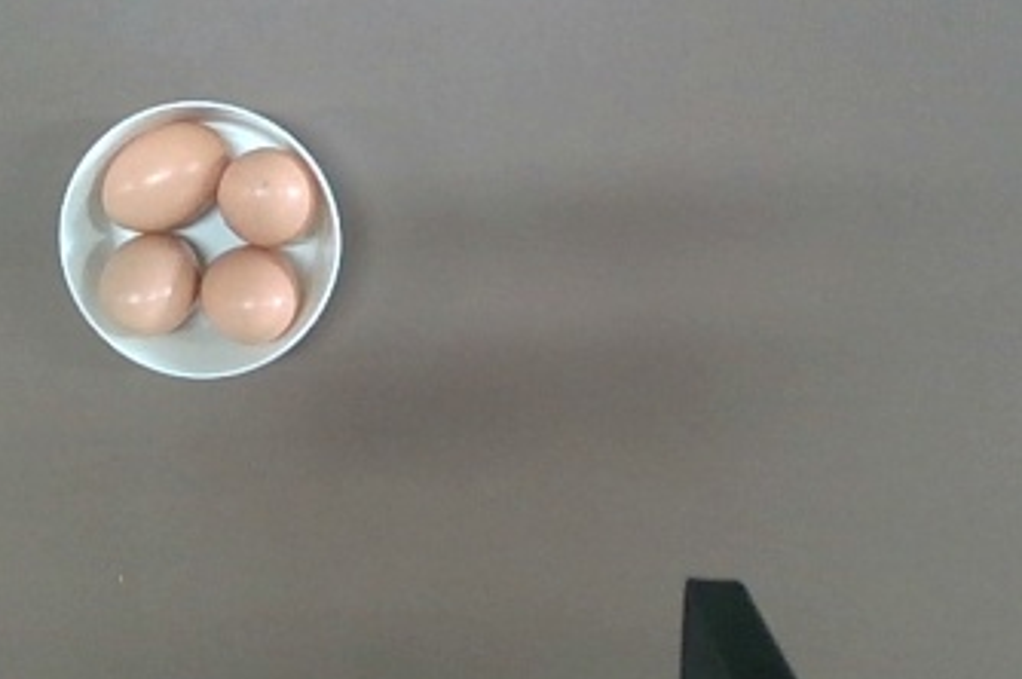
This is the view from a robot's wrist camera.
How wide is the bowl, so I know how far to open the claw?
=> That'd be about 0.122 m.
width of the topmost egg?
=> 0.048 m or so.
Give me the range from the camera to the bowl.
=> Roughly 0.519 m.
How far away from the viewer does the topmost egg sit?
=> Estimated at 0.508 m.
